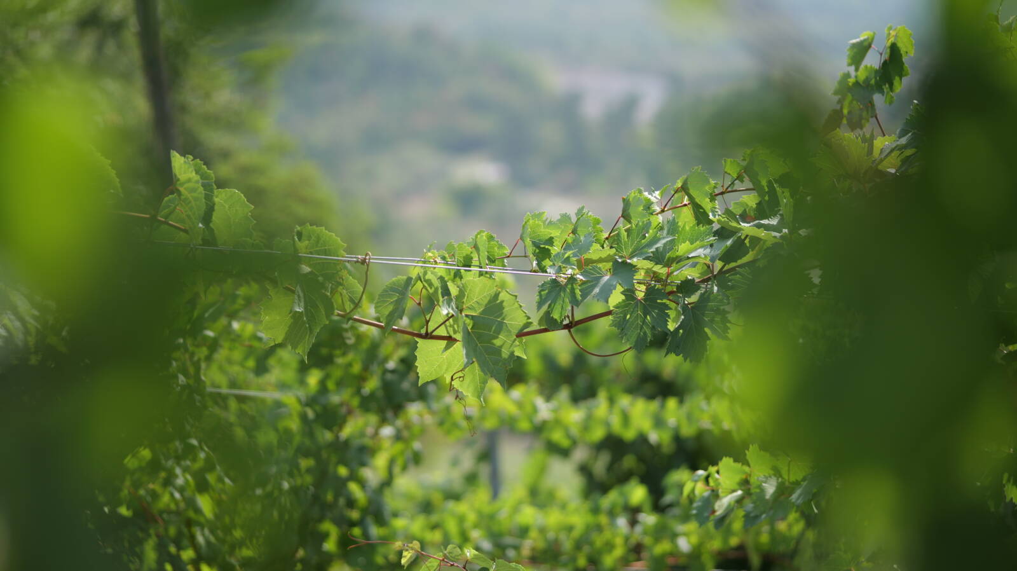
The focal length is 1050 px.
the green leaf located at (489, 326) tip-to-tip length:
11 centimetres
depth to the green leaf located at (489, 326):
115 centimetres
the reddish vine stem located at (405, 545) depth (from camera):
126 centimetres
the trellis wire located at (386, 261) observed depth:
118 centimetres
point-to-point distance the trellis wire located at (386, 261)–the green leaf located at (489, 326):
14 centimetres
